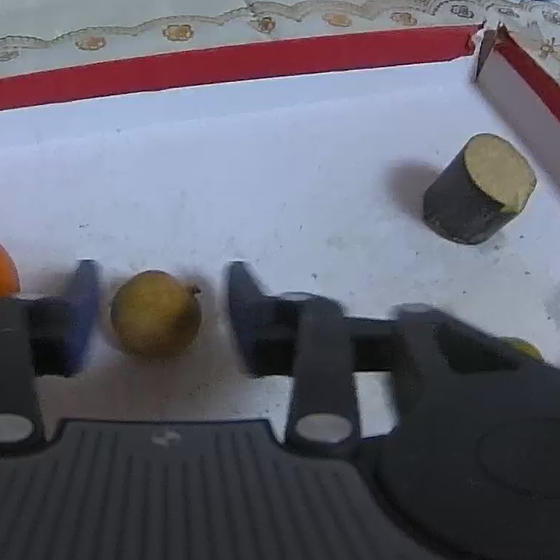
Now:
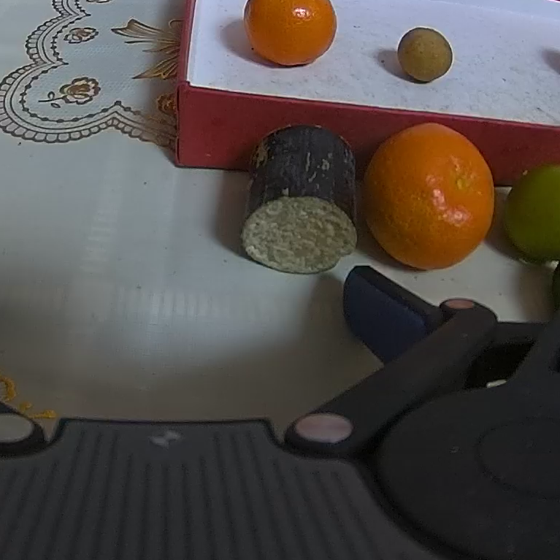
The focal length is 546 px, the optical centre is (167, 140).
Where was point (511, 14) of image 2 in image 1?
[343, 104]
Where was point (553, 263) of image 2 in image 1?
out of view
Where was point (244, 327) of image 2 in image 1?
out of view
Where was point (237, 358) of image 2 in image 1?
out of view
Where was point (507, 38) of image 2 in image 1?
[331, 165]
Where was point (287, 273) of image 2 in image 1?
out of view
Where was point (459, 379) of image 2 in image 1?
on the gripper
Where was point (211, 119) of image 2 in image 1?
out of view
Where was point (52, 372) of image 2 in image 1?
out of view
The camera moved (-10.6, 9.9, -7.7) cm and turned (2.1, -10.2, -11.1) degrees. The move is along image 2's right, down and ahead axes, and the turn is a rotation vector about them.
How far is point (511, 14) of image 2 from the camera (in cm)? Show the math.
Same point in image 1: (343, 104)
Lens distortion: too large to triangulate
Estimated depth: about 31.4 cm
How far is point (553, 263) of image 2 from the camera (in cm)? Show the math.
Same point in image 1: out of view, so can't triangulate
Estimated depth: about 15.4 cm
